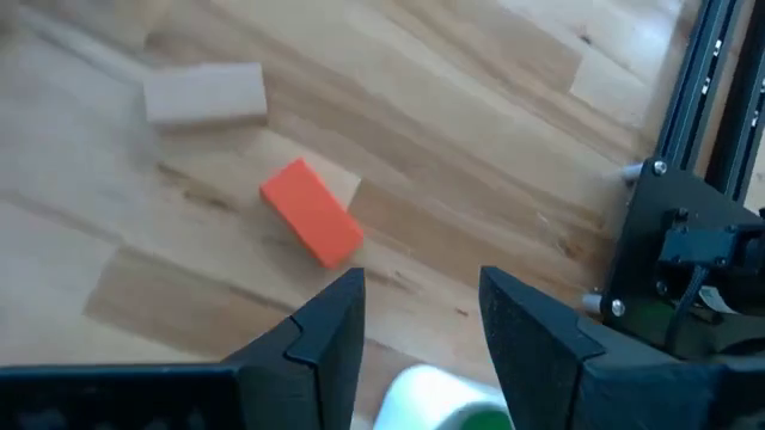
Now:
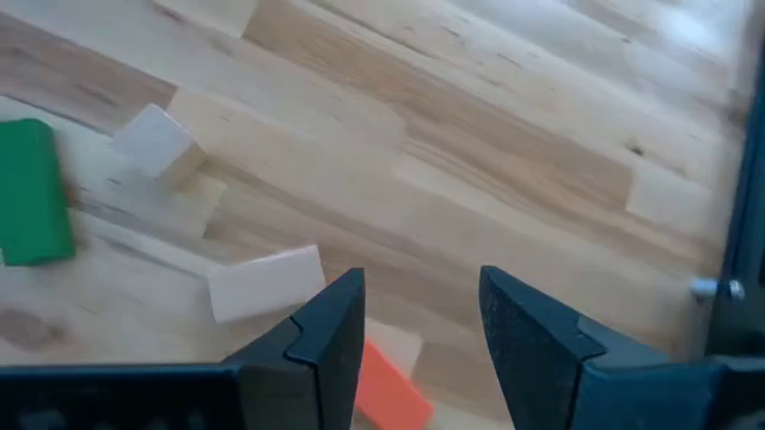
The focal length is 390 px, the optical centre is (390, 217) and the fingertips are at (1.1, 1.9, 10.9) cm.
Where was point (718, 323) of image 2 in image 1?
[637, 200]
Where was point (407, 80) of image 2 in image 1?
out of view
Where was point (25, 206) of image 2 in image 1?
out of view
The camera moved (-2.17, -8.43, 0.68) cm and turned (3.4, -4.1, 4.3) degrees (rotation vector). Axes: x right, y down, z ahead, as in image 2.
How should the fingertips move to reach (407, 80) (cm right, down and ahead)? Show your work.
In image 1: out of view, so can't triangulate
Depth by eye ~ 26.4 cm
Right of the camera = (x - centre x) * depth / focal length = (407 - 390) * 26.4 / 390 = 1.2 cm
Down from the camera = (y - centre y) * depth / focal length = (80 - 217) * 26.4 / 390 = -9.3 cm
Offset = (right, down, depth) - fingertips = (1.2, -9.3, 26.4) - (1.1, 1.9, 10.9) = (0.1, -11.2, 15.5) cm
Between the fingers? no
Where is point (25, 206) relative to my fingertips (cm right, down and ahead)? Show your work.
In image 1: out of view, so can't triangulate
Depth by eye ~ 19.5 cm
Right of the camera ~ -18.5 cm
Down from the camera ~ -0.6 cm
Offset = (right, down, depth) - fingertips = (-18.5, -0.6, 19.5) - (1.1, 1.9, 10.9) = (-19.6, -2.5, 8.6) cm
Between the fingers? no
